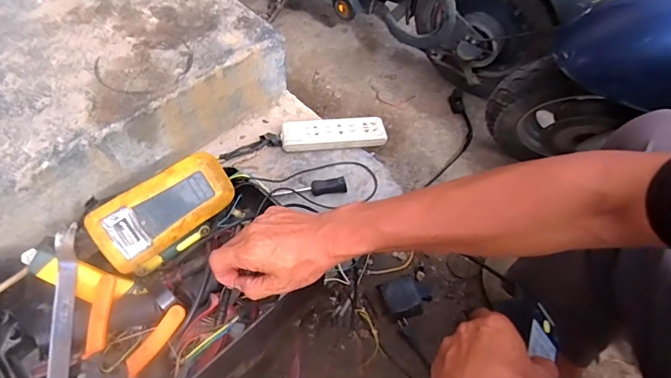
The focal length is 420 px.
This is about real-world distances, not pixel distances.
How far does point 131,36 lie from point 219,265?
0.47m

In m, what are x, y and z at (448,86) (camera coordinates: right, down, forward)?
(0.320, -0.292, 1.233)

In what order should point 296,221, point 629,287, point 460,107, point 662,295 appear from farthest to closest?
point 460,107
point 629,287
point 662,295
point 296,221

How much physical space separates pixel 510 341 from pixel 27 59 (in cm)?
76.8

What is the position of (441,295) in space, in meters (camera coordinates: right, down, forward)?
(0.213, 0.215, 0.875)

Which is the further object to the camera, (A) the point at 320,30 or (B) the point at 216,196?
(A) the point at 320,30

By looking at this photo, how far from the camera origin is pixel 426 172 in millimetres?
1052

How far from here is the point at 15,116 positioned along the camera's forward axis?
0.58m

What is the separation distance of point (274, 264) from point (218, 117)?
38.4 centimetres

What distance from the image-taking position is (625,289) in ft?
1.91

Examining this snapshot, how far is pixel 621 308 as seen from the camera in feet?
2.00

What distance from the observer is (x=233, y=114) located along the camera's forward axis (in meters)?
0.75

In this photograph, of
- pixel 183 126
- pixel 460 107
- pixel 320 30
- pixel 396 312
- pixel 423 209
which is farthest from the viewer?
pixel 320 30

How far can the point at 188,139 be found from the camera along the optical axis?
2.290 feet

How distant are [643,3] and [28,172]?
885 mm

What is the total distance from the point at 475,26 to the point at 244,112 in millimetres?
605

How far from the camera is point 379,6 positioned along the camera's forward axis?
3.936 feet

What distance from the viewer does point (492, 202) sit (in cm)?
38.2

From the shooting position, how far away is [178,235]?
1.724 ft

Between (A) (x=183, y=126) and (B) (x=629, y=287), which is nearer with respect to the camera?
(B) (x=629, y=287)

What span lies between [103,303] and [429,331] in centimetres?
59.5

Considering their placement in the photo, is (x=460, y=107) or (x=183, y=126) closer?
(x=183, y=126)

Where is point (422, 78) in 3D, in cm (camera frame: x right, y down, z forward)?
(25.2, -32.2, 125.8)
